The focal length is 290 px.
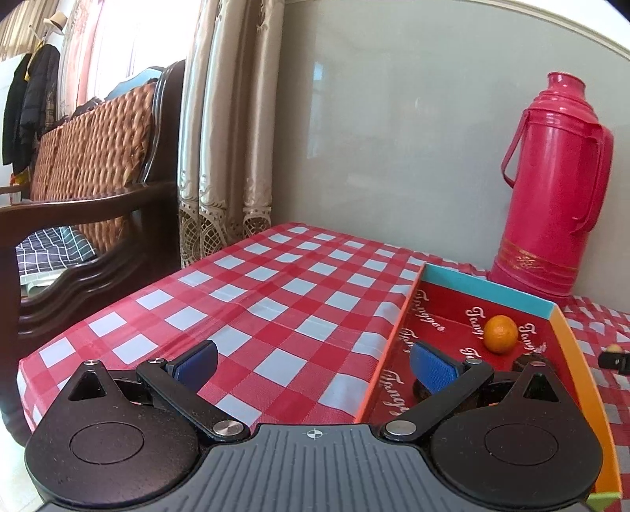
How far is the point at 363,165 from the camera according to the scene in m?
0.538

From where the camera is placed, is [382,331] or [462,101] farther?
[462,101]

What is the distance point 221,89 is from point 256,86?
2.89 inches

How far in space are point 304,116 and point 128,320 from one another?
0.510 metres

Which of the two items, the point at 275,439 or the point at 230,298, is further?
the point at 230,298

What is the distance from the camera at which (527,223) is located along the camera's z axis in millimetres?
328

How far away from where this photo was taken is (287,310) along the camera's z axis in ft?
0.973

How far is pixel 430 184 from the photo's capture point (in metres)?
0.493

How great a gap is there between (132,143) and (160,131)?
0.093 metres

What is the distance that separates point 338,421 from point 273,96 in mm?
568

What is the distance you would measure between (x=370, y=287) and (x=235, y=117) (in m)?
0.421

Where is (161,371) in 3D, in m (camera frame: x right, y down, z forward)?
(-0.051, 0.033, 0.084)

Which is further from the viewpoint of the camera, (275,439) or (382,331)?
(382,331)

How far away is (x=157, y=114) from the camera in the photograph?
553mm

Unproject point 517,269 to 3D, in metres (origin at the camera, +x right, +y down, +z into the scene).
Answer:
(0.291, -0.003, 0.349)

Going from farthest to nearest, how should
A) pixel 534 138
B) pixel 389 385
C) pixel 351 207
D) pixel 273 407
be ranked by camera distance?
pixel 351 207, pixel 534 138, pixel 389 385, pixel 273 407

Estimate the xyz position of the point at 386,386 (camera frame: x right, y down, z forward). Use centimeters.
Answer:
(5.5, 8.8, 20.9)

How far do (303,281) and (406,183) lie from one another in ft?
0.977

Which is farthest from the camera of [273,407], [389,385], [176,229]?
[176,229]

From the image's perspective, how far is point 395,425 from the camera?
0.062m

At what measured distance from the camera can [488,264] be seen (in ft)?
1.575

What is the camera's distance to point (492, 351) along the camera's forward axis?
244mm

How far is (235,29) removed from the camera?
1.345 ft
